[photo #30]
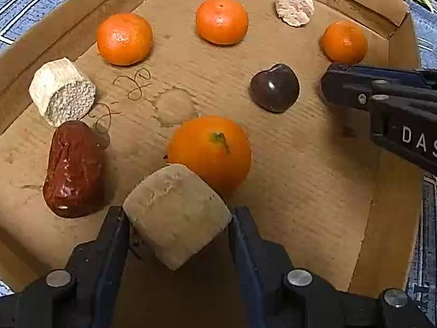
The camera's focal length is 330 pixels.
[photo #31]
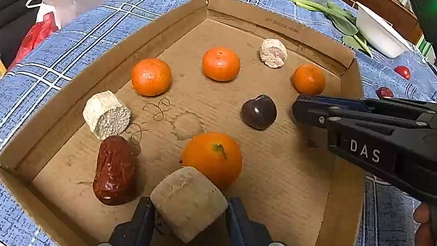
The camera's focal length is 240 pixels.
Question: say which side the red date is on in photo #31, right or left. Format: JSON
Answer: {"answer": "left"}

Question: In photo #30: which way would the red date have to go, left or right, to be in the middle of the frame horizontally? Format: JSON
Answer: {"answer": "right"}

